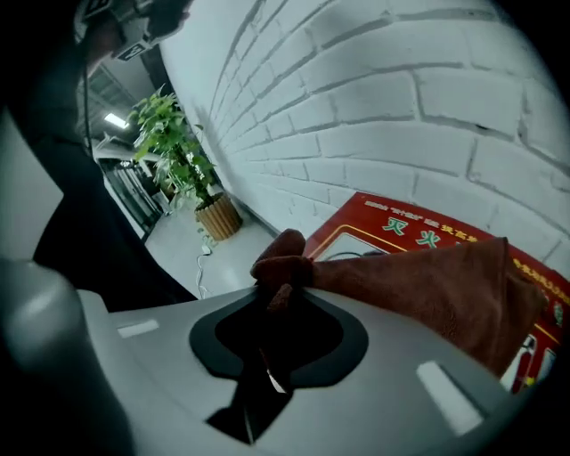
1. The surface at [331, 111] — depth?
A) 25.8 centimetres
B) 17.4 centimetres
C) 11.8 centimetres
B
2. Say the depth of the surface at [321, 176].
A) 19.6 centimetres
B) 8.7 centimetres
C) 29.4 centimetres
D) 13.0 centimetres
C
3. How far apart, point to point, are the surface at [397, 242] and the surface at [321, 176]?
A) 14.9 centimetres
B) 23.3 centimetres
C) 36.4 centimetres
B
